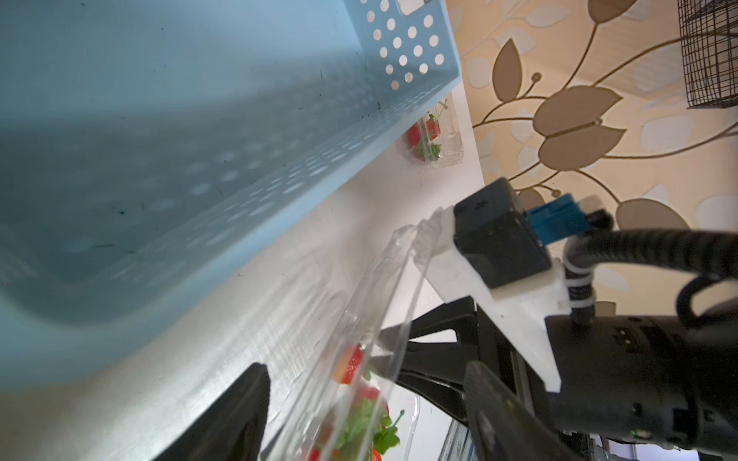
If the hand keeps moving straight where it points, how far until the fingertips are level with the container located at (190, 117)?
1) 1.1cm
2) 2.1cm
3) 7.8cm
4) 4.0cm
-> 3)
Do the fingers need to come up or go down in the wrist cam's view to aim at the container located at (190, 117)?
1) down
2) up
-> 2)
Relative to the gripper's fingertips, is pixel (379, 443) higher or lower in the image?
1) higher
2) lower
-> 2)
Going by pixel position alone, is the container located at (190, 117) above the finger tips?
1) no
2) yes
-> 2)
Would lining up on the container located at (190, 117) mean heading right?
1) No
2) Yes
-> 1)
